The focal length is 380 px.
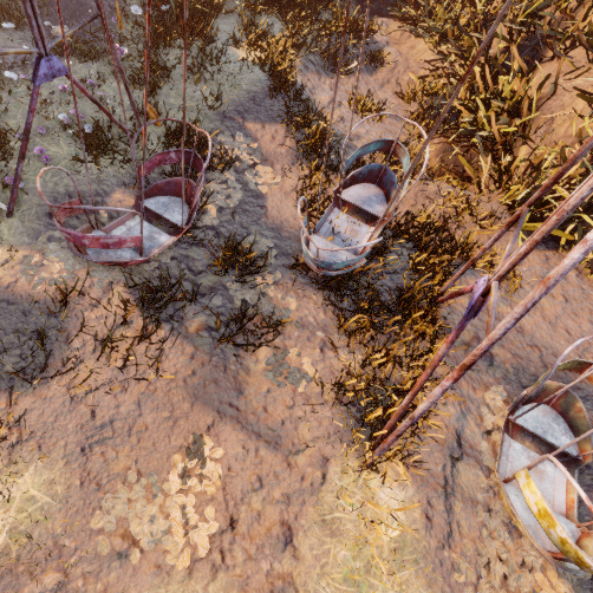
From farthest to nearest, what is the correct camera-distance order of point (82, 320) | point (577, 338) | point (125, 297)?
point (577, 338) → point (125, 297) → point (82, 320)

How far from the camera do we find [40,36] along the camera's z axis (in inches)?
180

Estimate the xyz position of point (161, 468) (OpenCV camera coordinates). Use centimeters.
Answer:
(-159, 200, 424)

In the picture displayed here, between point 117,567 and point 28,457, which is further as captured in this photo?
point 28,457

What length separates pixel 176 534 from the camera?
3740 mm

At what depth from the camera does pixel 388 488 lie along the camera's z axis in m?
4.21

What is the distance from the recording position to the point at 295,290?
19.5 feet

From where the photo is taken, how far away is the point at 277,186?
7293 mm

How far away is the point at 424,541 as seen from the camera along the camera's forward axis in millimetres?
3955

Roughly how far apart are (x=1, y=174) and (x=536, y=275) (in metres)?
9.13

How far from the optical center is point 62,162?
20.4 ft

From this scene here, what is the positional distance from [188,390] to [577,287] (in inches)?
266

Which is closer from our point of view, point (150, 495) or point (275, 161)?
point (150, 495)

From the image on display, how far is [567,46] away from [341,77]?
4.92 m

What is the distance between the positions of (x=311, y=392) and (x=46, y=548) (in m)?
3.15

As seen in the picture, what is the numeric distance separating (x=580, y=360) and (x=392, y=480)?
2707mm

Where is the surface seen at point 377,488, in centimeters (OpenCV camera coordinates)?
(81, 197, 388)

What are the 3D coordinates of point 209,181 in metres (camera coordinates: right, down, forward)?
(-1.61, -2.09, 6.85)

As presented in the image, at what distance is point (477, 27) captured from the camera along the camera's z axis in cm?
1041

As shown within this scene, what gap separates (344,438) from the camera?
14.8 ft

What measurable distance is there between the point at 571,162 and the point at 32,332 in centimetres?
602

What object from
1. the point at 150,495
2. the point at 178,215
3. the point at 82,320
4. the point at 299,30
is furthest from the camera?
the point at 299,30

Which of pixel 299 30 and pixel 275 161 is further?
pixel 299 30
